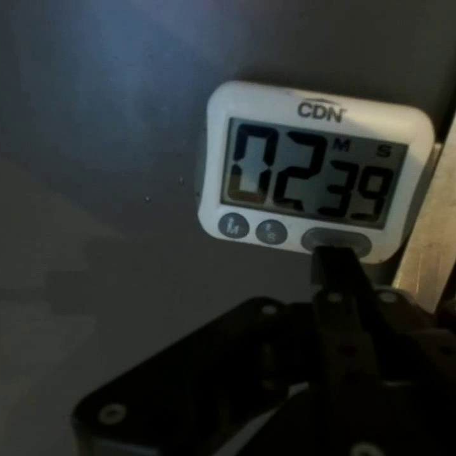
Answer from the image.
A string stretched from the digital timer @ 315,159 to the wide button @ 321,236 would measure 0.030 m.
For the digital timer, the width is 0.077 m.
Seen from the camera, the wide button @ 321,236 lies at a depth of 0.178 m.
